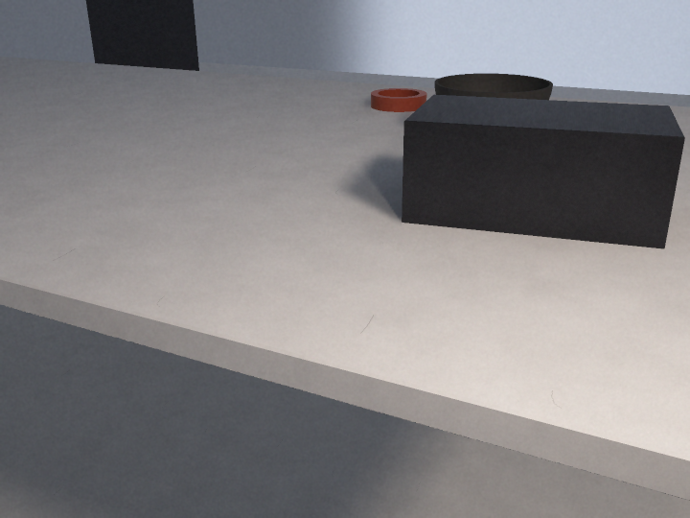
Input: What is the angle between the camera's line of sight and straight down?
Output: Roughly 67 degrees
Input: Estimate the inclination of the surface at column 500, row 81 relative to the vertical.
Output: Roughly 9 degrees
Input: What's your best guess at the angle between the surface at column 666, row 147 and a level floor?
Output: Roughly 90 degrees
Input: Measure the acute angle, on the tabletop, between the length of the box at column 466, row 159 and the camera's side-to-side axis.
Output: Roughly 18 degrees
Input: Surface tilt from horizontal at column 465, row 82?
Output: Roughly 80 degrees
